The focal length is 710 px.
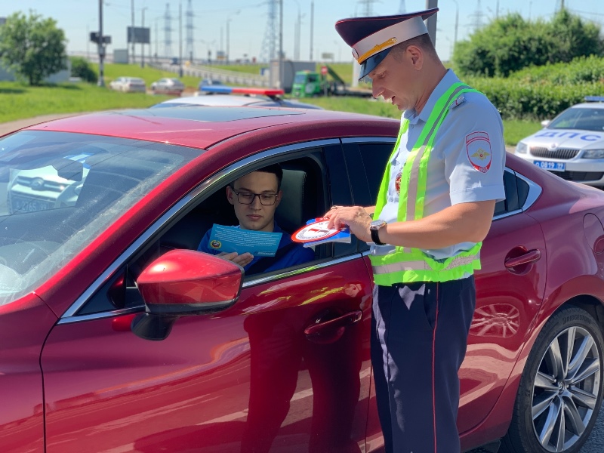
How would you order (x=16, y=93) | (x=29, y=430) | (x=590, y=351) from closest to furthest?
(x=29, y=430), (x=590, y=351), (x=16, y=93)

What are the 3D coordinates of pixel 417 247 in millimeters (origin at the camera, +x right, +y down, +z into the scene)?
(329, 59, 2016)

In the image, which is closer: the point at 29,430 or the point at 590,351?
the point at 29,430

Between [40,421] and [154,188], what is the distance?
714 millimetres

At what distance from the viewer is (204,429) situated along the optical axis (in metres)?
1.91

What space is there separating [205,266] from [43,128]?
1291 mm

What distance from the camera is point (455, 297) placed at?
2.16 m

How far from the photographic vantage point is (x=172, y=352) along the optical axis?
6.17 ft

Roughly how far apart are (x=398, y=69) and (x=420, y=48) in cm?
9

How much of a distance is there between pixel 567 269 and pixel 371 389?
1.16 meters

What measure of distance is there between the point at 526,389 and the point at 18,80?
61.0m

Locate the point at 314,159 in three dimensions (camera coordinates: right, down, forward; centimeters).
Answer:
(4, -23, 250)

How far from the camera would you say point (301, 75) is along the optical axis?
2098 inches

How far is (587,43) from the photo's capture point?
43.0 meters

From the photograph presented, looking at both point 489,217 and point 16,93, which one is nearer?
point 489,217

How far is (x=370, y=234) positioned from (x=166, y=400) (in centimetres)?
72

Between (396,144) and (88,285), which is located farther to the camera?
(396,144)

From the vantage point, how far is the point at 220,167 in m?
2.14

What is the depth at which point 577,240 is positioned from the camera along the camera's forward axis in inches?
122

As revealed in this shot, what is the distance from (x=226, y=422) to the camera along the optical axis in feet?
6.41

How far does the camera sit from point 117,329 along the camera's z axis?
72.3 inches

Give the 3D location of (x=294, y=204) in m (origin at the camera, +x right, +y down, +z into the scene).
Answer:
(-0.03, -0.09, 2.73)

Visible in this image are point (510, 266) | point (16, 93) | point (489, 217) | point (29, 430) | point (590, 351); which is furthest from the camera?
point (16, 93)
